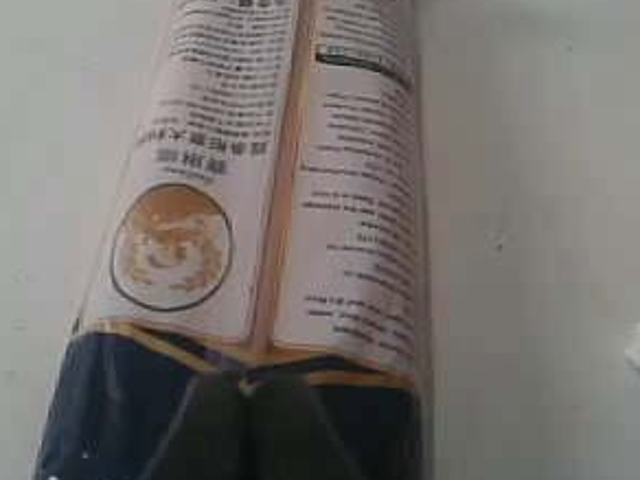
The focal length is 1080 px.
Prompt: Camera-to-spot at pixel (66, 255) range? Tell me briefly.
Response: Close to 0.299 metres.

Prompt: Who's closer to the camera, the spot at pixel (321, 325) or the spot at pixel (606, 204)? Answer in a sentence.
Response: It's the spot at pixel (321, 325).

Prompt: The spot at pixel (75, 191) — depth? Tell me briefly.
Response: Somewhere near 0.315 metres.

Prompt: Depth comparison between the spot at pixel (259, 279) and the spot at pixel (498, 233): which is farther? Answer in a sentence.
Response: That would be the spot at pixel (498, 233).

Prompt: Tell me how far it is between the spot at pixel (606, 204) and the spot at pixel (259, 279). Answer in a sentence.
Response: I'd say 0.148 metres.

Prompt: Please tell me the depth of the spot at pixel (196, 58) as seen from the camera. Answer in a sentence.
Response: It's roughly 0.325 metres from the lens.

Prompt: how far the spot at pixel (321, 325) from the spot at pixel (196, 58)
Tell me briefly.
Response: Around 0.106 metres, point to point.

